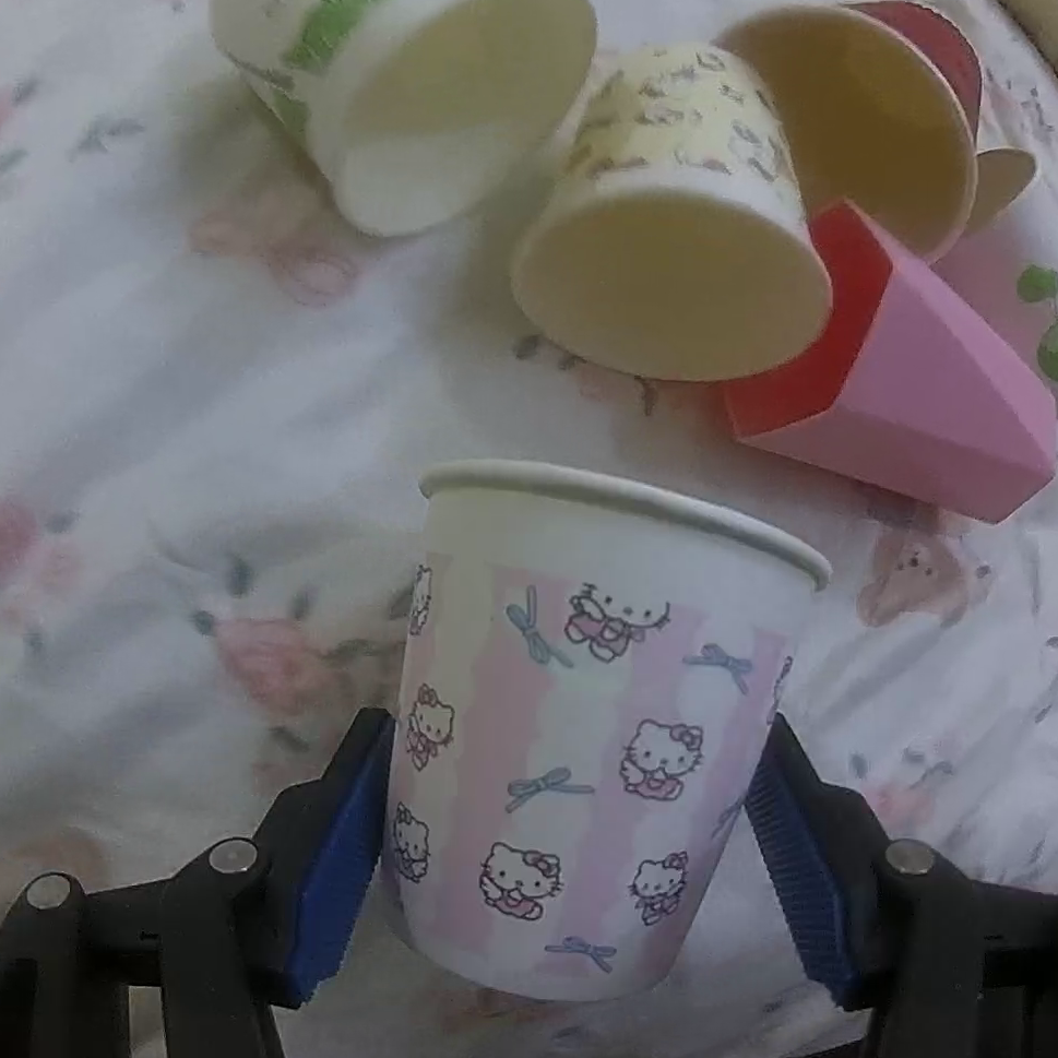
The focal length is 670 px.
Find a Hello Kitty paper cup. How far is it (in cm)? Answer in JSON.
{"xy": [597, 633], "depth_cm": 7.7}
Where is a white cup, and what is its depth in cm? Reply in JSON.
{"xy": [415, 67], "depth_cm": 10.0}
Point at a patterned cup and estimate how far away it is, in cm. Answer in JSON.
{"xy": [670, 259], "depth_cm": 12.5}
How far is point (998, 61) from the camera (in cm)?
24.7
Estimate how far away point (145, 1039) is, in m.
0.100
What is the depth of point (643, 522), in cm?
7.7
